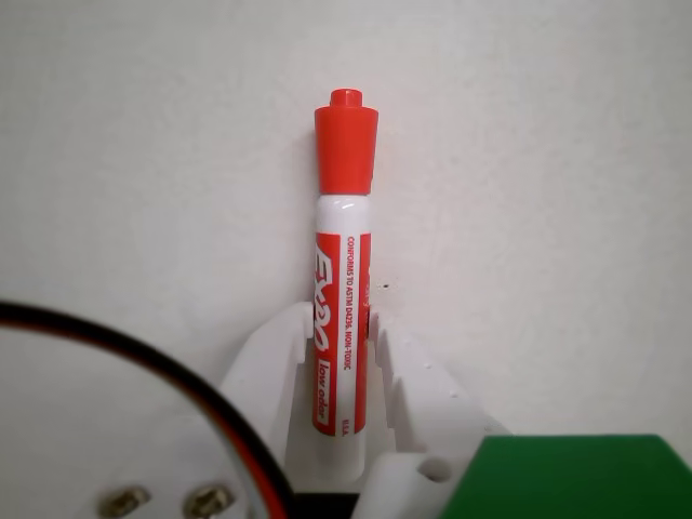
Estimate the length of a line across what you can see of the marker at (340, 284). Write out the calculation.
Physical span ≈ 1.9 cm
Edges: (314, 284), (367, 284)
Span in the image = 367 − 314 = 53 px
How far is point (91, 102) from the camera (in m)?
0.132
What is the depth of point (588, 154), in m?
0.134
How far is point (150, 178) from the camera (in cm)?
13.6
